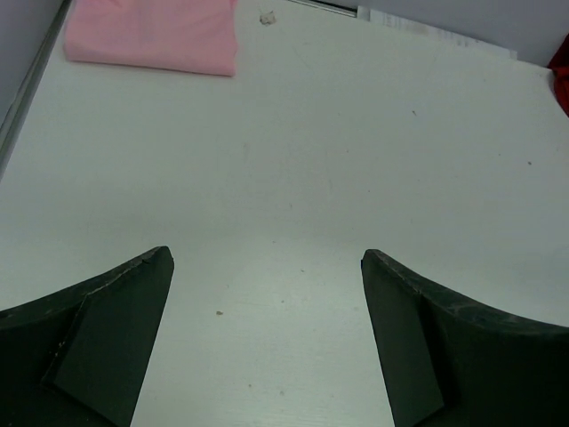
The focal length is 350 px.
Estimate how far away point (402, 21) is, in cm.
60.8
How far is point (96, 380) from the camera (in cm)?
9.1
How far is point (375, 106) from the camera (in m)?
0.522
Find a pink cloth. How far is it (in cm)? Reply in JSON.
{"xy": [172, 35], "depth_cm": 48.3}
